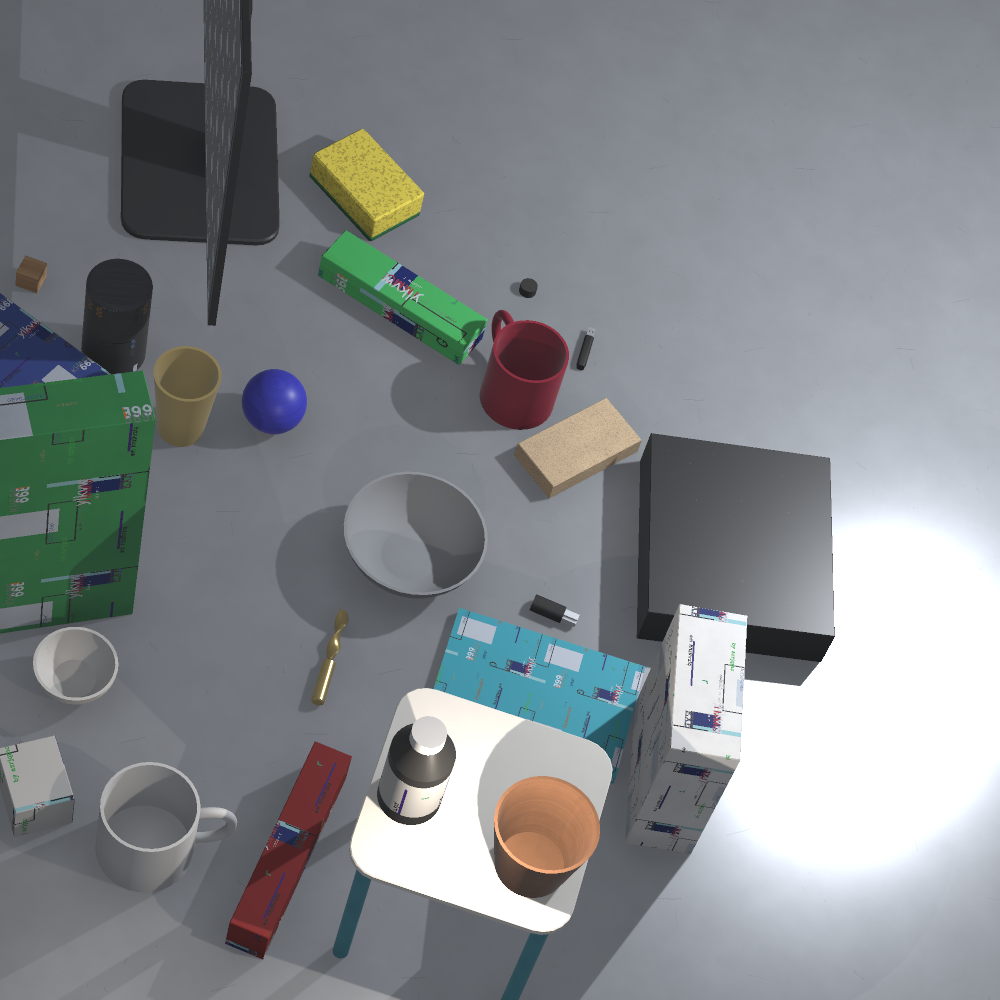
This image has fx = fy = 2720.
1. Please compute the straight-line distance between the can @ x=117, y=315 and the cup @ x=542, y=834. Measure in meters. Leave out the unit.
0.72
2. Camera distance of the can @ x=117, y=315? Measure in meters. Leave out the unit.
2.70
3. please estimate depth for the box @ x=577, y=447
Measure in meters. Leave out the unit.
2.82
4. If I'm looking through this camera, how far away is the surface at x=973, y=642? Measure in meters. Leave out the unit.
2.80
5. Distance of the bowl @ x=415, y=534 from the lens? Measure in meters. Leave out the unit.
2.75
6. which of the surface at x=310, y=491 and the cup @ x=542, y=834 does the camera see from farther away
surface at x=310, y=491
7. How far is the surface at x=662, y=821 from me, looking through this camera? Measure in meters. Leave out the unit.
2.56
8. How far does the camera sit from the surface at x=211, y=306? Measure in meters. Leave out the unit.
2.68
